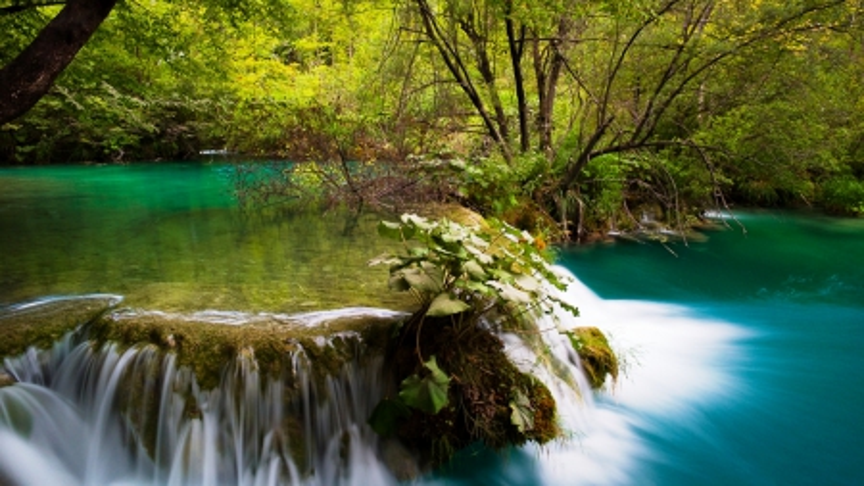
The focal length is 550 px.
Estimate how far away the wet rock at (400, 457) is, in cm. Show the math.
Edge pixels: (383, 440), (414, 479)
Physical size ≈ 34.2 cm
Size in pixels = √((414 - 383)² + (479 - 440)²) = 50 px
Distance from the camera = focal length · physical size / size in pixels = 550 · 34.2 / 50 = 376.2 cm
